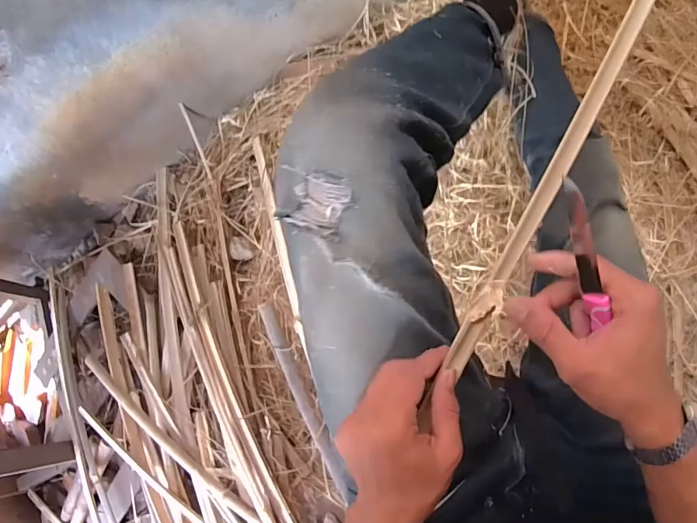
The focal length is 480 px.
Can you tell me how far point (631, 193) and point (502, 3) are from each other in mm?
403

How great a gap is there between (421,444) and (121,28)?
694mm

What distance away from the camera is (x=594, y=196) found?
0.49m

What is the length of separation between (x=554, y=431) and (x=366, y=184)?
32.1cm

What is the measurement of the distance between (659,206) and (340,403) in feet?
2.20

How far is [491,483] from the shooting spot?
16.35 inches

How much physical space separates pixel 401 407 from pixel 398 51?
0.31 meters

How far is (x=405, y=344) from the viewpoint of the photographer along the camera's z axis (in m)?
0.37

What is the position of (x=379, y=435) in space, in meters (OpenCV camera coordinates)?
(0.018, 0.117, 0.309)

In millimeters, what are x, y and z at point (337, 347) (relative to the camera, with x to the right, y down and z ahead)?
(-9, 64, 356)

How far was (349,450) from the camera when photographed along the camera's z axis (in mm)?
328

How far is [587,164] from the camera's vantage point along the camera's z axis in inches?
19.87

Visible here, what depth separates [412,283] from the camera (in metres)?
0.36

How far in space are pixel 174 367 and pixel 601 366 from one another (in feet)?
2.69

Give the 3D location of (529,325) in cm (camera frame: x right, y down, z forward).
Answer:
(11.3, 4.1, 28.7)

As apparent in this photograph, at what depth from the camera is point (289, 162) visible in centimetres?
34.0

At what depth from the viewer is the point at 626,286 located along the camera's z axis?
26.6 centimetres

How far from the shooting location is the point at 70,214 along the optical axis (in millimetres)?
948
